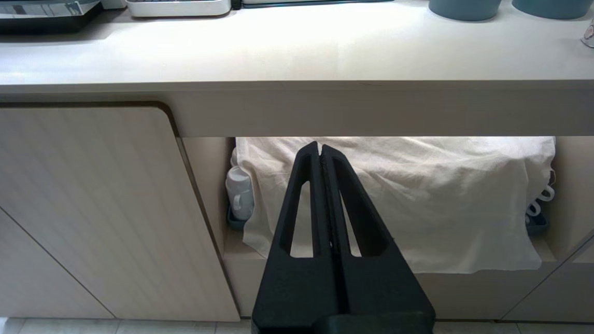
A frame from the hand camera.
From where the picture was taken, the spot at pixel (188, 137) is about 21.4in away.
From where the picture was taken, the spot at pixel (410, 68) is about 18.7in away.
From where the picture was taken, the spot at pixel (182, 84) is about 18.2in away.
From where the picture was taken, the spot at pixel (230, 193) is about 31.2in away.
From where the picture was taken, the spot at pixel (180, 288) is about 35.8in away.
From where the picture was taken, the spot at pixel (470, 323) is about 43.1in away.
